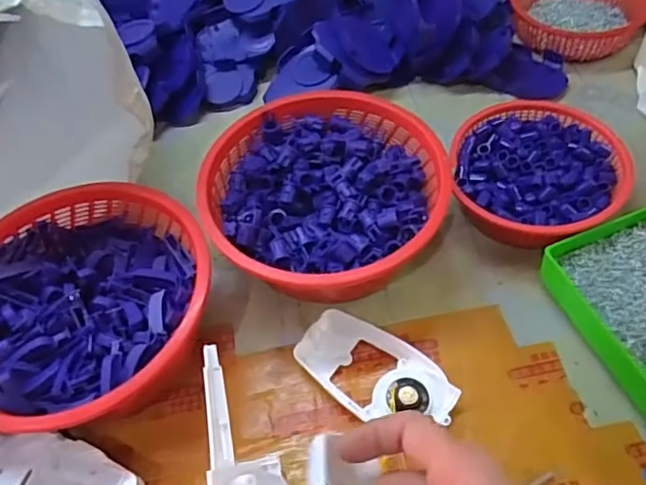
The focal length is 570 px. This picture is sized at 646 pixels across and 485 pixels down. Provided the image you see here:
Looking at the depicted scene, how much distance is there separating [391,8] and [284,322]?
1.091 feet

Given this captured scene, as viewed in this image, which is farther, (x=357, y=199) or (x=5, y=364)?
(x=357, y=199)

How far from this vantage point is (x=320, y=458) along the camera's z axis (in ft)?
0.970

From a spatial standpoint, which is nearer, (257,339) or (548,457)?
(548,457)

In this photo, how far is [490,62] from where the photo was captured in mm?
547

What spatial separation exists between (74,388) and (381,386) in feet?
0.653

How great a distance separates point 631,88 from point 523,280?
0.811 feet

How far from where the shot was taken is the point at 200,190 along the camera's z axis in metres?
0.415

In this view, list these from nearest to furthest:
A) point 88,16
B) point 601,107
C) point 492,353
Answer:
point 88,16, point 492,353, point 601,107

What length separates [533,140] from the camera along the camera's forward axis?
0.473 meters

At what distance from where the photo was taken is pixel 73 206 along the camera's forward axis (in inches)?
17.25

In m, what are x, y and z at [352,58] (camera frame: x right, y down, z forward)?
(0.029, -0.177, 0.545)

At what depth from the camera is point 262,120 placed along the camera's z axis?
464 mm

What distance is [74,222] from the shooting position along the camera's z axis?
0.442 meters

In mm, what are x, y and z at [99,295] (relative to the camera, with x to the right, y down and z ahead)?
(-157, 37, 399)

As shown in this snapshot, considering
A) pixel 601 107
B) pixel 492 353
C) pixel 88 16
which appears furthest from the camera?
pixel 601 107

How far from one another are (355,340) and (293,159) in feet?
0.488

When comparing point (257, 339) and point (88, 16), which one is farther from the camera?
point (257, 339)

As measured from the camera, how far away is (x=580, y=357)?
398mm

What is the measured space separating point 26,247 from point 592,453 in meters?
0.415

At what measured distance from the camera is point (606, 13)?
0.594m

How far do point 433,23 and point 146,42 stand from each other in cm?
27.8

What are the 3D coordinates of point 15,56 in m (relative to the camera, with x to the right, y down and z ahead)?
(-0.343, -0.208, 0.634)
